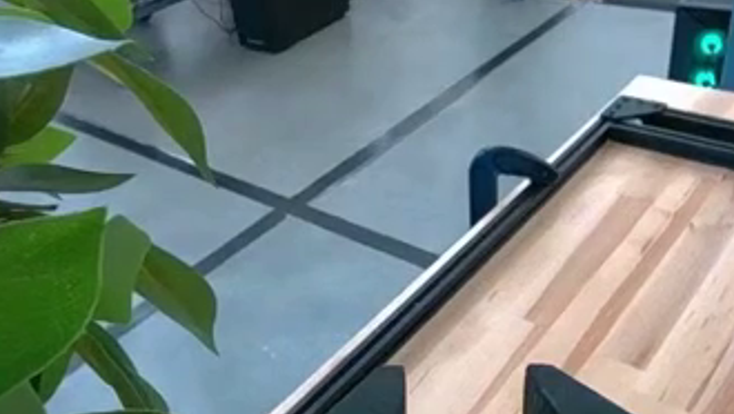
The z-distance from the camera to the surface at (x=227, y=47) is 410.4 cm.
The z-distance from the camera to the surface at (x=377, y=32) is 399.5 cm.
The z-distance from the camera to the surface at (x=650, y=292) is 63.9 cm.
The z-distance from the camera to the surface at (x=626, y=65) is 325.8 cm.
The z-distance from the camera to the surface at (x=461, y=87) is 328.0 cm.
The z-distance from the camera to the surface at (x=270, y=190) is 273.0 cm.
